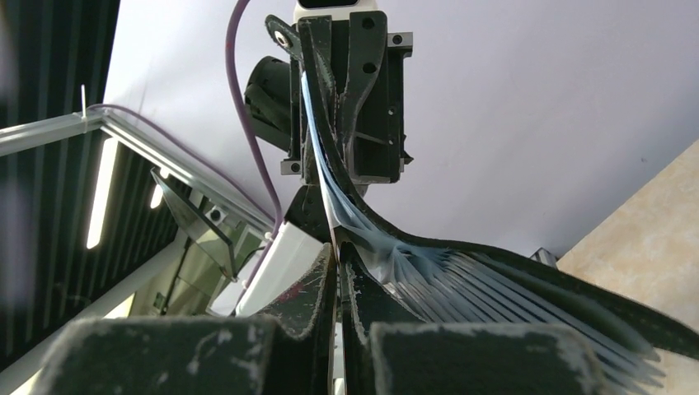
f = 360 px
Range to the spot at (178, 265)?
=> The z-distance from the camera to the spot at (178, 265) is 4562 mm.
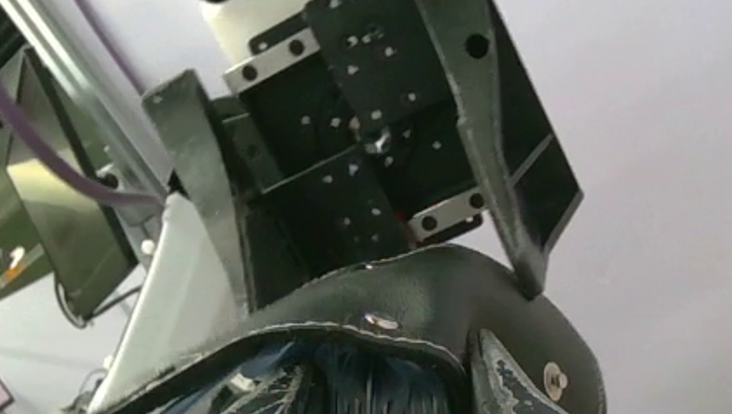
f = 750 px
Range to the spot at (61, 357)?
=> The z-distance from the camera to the spot at (61, 357) is 3570 mm.
